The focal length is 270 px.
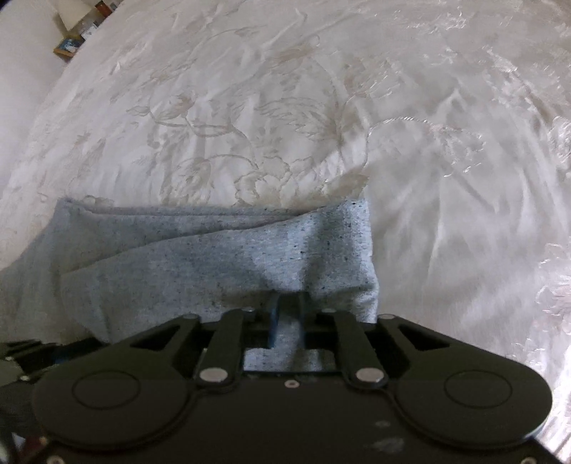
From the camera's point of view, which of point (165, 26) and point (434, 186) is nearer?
point (434, 186)

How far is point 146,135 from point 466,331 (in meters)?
0.320

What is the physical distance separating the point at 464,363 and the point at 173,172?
0.748 feet

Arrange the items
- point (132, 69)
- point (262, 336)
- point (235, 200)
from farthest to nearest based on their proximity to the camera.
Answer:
1. point (132, 69)
2. point (235, 200)
3. point (262, 336)

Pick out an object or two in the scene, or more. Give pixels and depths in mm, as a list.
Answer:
- pants (221,264): 147 mm
- bedspread (357,107): 177 mm

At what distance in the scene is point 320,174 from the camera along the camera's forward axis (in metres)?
0.169

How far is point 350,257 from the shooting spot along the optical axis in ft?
0.421

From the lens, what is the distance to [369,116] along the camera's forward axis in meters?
0.172

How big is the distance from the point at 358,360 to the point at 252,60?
27.3 centimetres

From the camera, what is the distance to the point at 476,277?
124 millimetres

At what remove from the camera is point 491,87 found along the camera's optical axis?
15.3 centimetres

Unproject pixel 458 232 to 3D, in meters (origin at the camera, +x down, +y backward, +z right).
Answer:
(-0.003, -0.135, 0.098)

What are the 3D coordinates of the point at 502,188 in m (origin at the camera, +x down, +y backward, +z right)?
(-0.033, -0.134, 0.139)

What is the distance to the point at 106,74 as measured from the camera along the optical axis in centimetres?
36.2

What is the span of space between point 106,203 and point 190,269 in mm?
153

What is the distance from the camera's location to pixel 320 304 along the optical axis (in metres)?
0.131

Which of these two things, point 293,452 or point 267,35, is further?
point 267,35

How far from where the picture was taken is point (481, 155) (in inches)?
5.63
